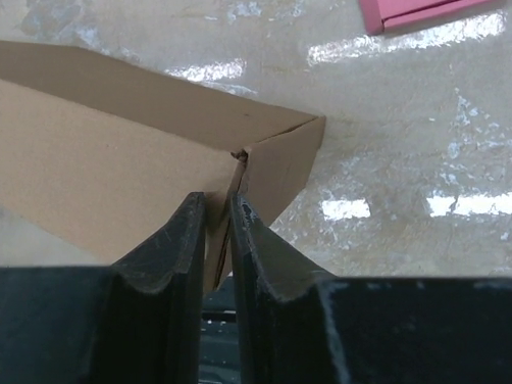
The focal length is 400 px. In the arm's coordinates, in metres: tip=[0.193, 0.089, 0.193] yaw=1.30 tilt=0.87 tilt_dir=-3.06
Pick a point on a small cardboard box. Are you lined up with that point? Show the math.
Small cardboard box: at (90, 144)
Spot straight below the gripper: (218, 199)
Error right in the picture ≈ -0.056 m
Error up in the picture ≈ 0.019 m
Picture right, in the arm's axes = (cos(yaw), sin(yaw)) = (cos(1.30), sin(1.30)) = (0.267, 0.964)
Picture up, in the arm's axes = (-sin(yaw), cos(yaw)) = (-0.964, 0.267)
Move = error right × picture right + error up × picture up = -0.056 × (0.267, 0.964) + 0.019 × (-0.964, 0.267) = (-0.033, -0.049) m
Goal = tip + move = (0.193, 0.089) + (-0.033, -0.049) = (0.160, 0.040) m
Distance to move = √((-0.033)² + (-0.049)²) = 0.059 m
Lined up (within 0.02 m)? 0.059 ≥ 0.02, so no
